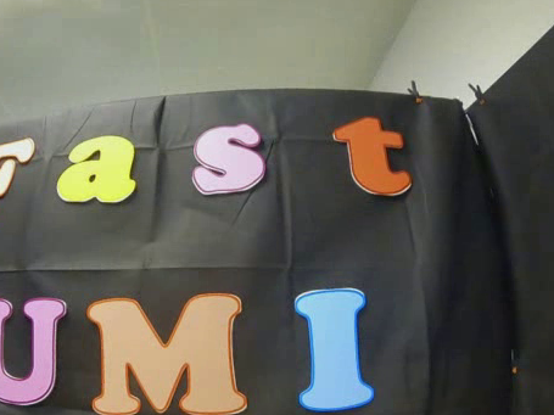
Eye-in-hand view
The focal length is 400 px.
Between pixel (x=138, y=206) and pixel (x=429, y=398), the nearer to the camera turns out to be pixel (x=429, y=398).
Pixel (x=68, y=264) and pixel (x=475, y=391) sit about 98 cm from each other.
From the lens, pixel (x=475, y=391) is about 73 cm away.
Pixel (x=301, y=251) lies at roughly 88 cm from the camera.
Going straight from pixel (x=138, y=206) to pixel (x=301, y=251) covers 39 cm.
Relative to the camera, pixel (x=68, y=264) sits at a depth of 82 cm.
